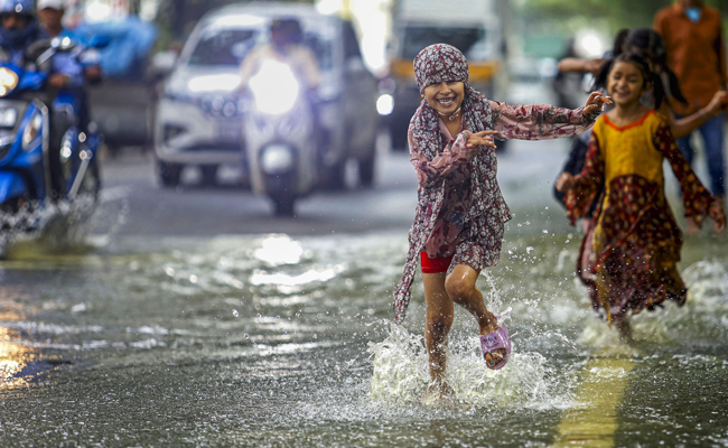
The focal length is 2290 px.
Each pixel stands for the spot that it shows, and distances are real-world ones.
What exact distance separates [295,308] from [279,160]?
8831 millimetres

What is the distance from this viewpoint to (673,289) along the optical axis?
36.7 feet

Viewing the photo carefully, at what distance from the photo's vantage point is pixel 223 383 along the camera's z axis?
9.80 meters

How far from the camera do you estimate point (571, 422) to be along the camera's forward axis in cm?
823

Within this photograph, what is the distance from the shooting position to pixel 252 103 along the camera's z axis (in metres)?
22.8

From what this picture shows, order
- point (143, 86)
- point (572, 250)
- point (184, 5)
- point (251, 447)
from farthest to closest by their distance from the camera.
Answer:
point (184, 5) → point (143, 86) → point (572, 250) → point (251, 447)

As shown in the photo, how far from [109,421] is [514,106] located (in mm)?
2046

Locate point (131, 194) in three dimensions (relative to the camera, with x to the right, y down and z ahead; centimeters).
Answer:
(-281, -36, 2767)

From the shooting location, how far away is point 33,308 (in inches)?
531

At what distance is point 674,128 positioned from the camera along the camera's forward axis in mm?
12078

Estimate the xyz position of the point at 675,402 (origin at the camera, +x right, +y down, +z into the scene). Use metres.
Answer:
(1.20, 0.69, 8.80)

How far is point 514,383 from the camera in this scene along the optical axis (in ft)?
30.0

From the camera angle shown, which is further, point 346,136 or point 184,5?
point 184,5

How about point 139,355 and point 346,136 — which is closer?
point 139,355

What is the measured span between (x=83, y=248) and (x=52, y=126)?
4.91 feet

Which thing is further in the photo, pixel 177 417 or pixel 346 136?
pixel 346 136

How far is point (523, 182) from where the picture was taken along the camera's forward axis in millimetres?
30906

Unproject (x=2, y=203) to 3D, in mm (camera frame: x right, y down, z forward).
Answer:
(-2511, -144, 15922)

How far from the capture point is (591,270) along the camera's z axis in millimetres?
11461

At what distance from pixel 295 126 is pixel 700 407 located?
14.2 m

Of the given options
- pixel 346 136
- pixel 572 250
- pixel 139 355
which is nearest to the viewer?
pixel 139 355

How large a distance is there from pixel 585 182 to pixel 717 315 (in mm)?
1670

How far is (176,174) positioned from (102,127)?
6.28m
